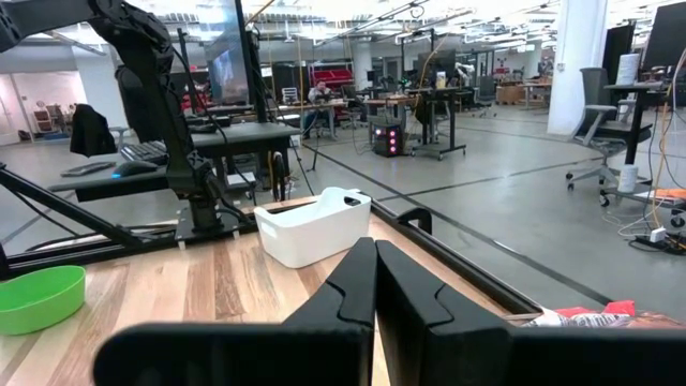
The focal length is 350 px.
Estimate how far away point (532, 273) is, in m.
2.06
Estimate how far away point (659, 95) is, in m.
2.70
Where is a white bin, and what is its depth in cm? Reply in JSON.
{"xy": [306, 234], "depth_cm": 57.2}
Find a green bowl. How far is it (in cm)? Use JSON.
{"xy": [50, 284], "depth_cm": 53.8}
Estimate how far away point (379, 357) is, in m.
0.39
